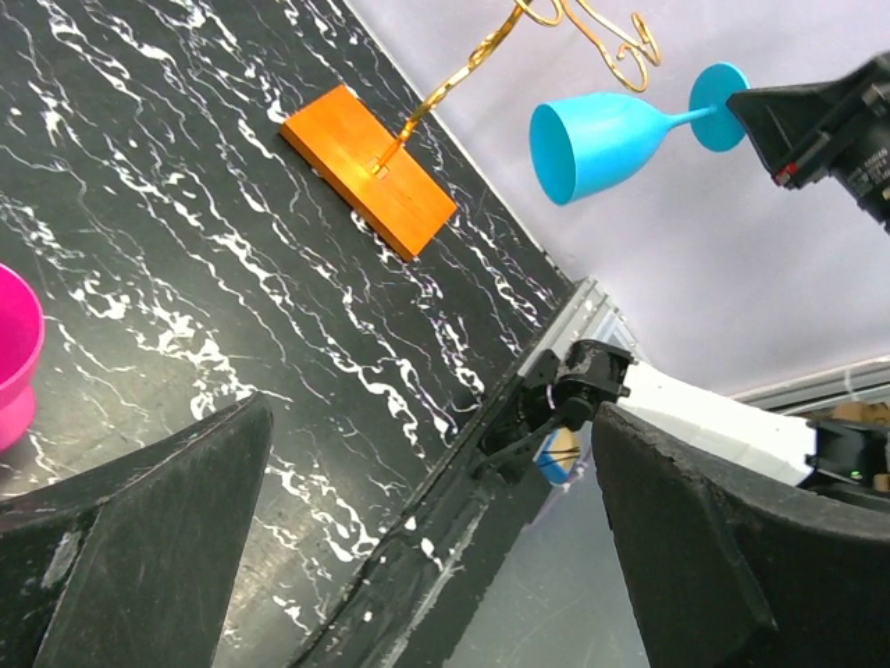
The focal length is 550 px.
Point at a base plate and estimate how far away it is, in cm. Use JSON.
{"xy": [335, 132], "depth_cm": 64.2}
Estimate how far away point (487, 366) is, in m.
0.684
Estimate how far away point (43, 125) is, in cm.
47.6
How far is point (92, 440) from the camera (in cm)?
41.7
